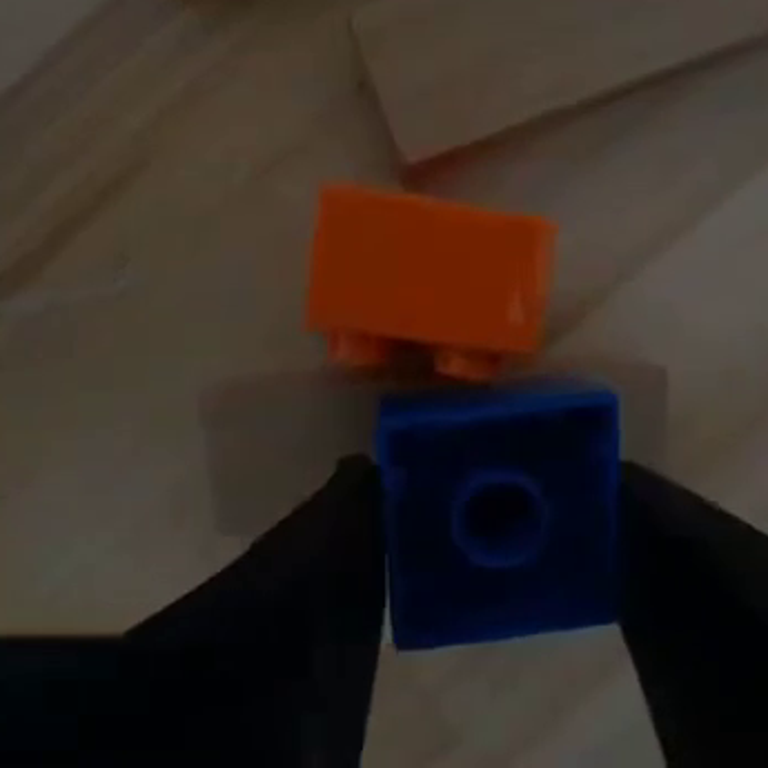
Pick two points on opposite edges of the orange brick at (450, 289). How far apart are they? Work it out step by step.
Physical size ~ 3.1 cm
Opposite edges: (309, 270), (545, 302)
Size in the image = sqrt((545 - 309)**2 + (302 - 270)**2) = 238 px
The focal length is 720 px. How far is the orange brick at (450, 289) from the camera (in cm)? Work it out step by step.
Depth = focal length * physical size / size in the image = 720 * 3.1 / 238 = 9.4 cm
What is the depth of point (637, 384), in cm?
12.9
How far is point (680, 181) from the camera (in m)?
0.125
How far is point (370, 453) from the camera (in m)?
0.126
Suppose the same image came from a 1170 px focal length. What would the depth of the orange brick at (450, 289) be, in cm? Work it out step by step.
Depth = focal length * physical size / size in the image = 1170 * 3.1 / 238 = 15.2 cm
